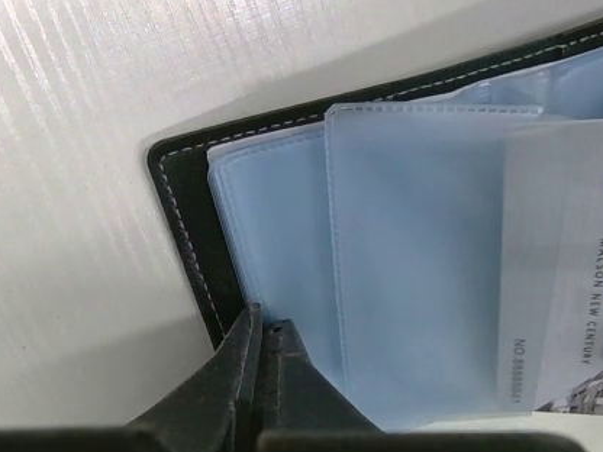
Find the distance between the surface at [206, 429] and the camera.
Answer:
7.5 cm.
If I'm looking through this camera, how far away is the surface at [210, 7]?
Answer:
13.2 cm.
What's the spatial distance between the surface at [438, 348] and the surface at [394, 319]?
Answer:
1.5 cm.
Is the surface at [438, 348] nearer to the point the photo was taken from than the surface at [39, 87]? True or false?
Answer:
False.
